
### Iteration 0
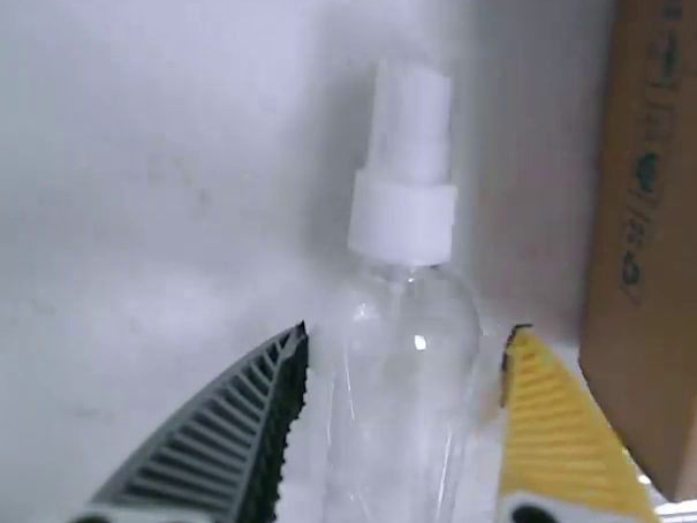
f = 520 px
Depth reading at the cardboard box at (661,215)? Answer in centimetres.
approximately 10.0 cm

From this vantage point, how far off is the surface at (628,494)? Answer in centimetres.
approximately 8.2 cm


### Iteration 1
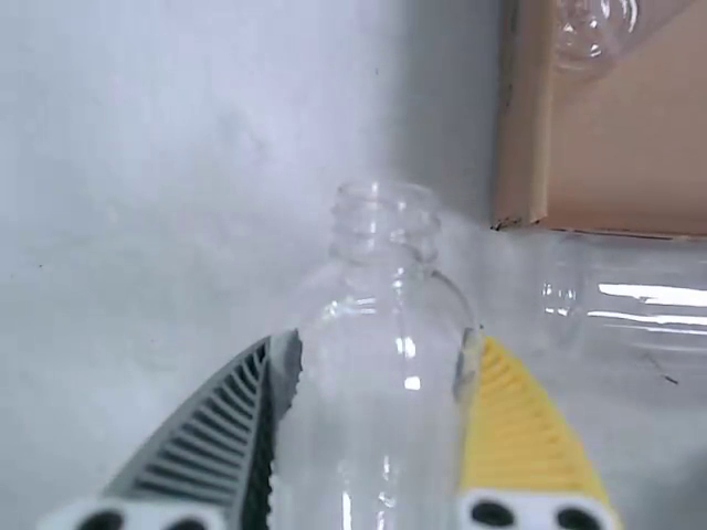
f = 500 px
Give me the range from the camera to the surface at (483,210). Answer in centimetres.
approximately 18.1 cm

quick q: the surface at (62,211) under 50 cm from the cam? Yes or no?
yes

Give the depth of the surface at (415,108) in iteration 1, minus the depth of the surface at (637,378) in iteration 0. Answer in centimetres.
7.4 cm


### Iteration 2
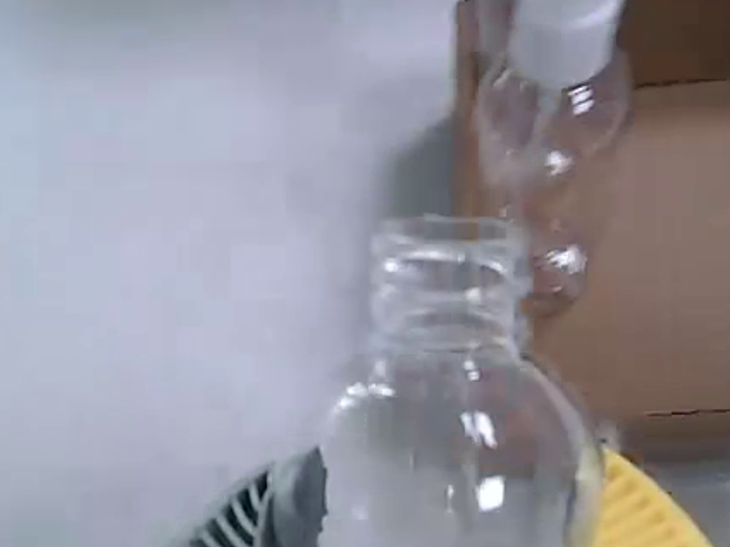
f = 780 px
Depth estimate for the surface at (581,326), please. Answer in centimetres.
approximately 26.7 cm

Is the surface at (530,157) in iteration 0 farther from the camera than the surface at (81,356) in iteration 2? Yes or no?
no


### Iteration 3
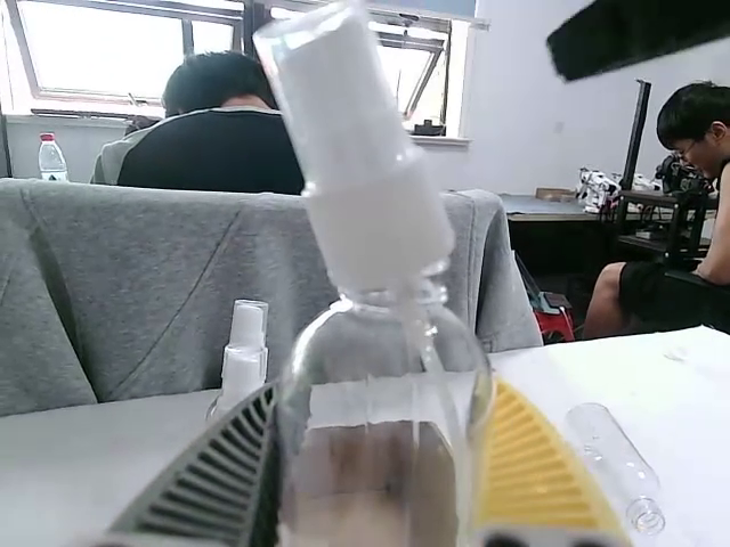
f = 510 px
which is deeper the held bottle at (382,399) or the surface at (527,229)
the surface at (527,229)

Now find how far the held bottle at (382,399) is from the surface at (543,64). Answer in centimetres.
approximately 316.7 cm

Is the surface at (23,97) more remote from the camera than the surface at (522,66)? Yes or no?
no

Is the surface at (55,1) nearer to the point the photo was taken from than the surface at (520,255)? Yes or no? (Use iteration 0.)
yes


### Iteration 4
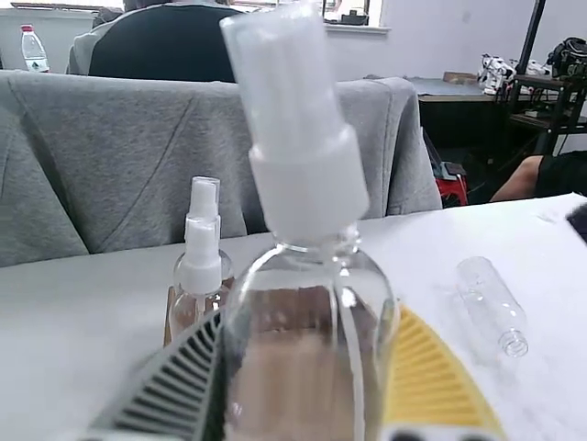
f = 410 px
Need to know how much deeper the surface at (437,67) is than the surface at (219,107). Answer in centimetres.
approximately 247.1 cm

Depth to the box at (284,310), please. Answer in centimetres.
approximately 9.0 cm

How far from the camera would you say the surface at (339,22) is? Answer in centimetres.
approximately 276.5 cm

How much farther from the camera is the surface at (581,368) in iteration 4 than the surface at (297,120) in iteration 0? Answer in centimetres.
19.9 cm

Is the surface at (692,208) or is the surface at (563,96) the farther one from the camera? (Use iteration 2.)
the surface at (692,208)

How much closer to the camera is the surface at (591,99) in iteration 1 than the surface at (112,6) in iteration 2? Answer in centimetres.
20.0 cm

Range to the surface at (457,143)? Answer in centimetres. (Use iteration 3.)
approximately 285.7 cm

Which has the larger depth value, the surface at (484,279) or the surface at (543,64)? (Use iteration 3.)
the surface at (543,64)

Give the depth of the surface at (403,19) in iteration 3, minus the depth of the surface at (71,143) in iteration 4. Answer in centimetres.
229.0 cm

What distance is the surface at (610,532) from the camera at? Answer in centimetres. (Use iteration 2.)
approximately 12.6 cm

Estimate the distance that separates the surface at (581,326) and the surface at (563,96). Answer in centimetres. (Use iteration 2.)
approximately 8.6 cm

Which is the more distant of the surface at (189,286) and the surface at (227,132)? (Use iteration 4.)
the surface at (227,132)

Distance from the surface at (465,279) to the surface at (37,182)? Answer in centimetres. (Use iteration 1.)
approximately 16.8 cm

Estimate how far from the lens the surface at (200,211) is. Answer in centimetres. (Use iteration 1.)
approximately 18.9 cm

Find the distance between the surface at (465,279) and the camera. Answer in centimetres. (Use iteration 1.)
approximately 18.1 cm

